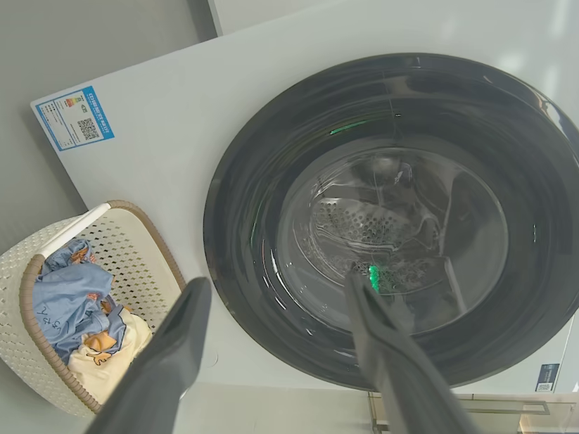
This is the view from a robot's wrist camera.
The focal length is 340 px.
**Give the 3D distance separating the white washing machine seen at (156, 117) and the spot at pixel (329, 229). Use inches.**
approx. 10.4 in

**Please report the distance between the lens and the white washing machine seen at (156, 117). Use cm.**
approx. 39.3 cm

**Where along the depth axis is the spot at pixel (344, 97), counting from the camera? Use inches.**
approx. 14.2 in

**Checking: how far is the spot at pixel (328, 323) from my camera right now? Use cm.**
approx. 52.7 cm

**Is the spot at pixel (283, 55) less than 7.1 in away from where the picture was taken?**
no

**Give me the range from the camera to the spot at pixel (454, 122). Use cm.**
approx. 37.0 cm

